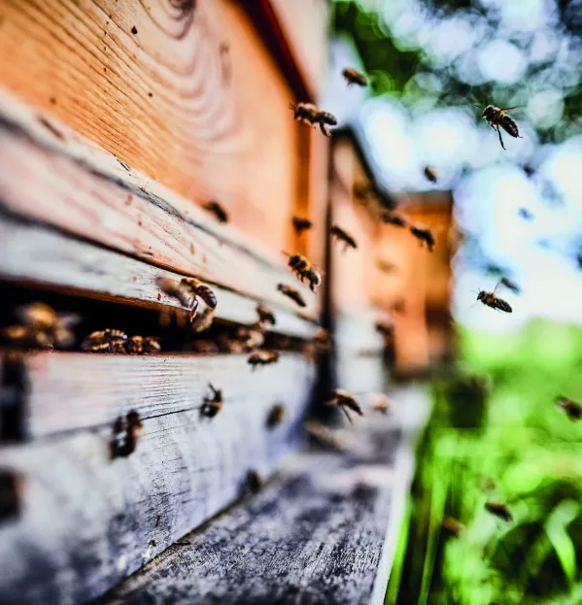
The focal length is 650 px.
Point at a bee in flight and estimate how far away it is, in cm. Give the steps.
Position in the image: (501, 121)
Endpoints: (477, 106), (521, 138)
Apparent size = √((521 - 477)² + (138 - 106)²) = 54 px
Actual size ≈ 1.5 cm
Distance from the camera = focal length · actual size / apparent size = 650 · 1.5 / 54 = 18.1 cm
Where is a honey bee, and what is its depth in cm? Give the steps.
Position in the image: (313, 117)
Endpoints: (290, 105), (335, 125)
Apparent size = √((335 - 290)² + (125 - 105)²) = 49 px
Actual size ≈ 1.3 cm
Distance from the camera = focal length · actual size / apparent size = 650 · 1.3 / 49 = 17.2 cm
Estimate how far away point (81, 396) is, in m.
0.097
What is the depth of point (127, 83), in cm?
11.8
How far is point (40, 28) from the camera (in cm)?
10.2
